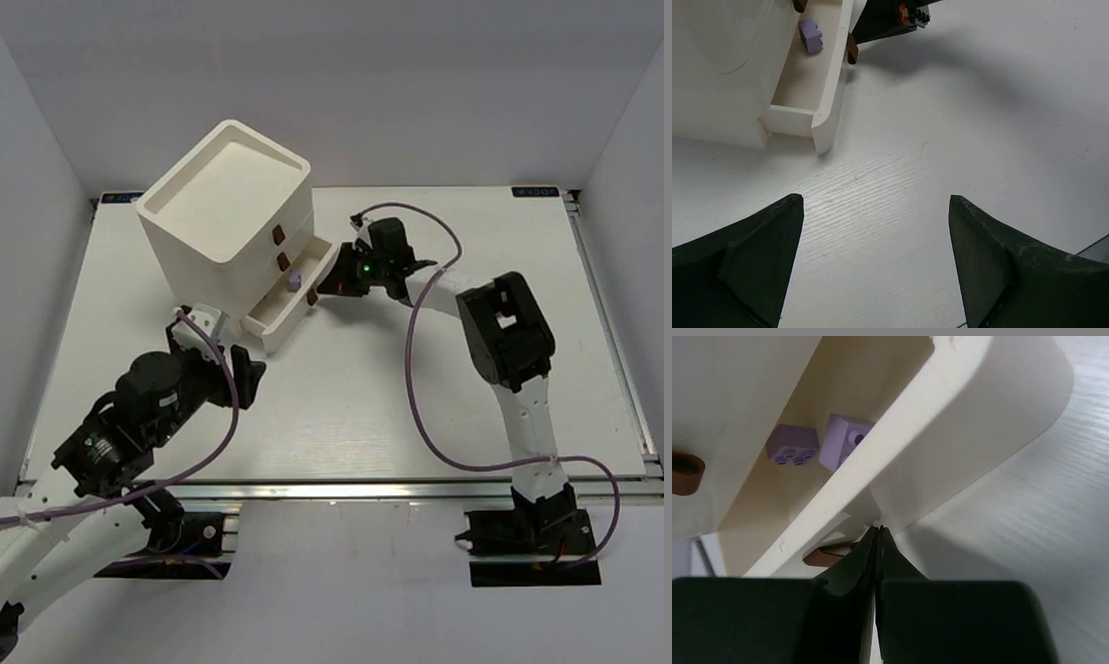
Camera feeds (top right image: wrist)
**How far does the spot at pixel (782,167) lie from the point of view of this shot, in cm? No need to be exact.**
Depth: 38cm.

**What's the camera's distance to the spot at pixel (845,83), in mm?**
427mm, roughly.

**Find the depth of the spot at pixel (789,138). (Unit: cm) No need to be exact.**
39cm, roughly.

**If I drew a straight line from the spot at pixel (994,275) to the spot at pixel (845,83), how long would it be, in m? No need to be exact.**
About 0.38m, straight-line.

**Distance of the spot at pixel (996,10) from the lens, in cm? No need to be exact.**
It's 53cm away.

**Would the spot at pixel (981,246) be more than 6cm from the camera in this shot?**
Yes

